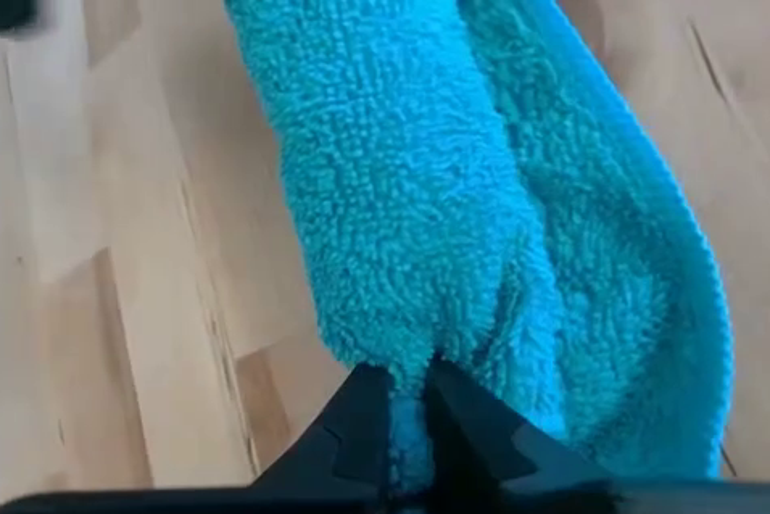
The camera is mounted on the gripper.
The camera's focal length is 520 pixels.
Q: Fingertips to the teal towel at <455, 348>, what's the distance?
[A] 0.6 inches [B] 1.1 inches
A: [A]
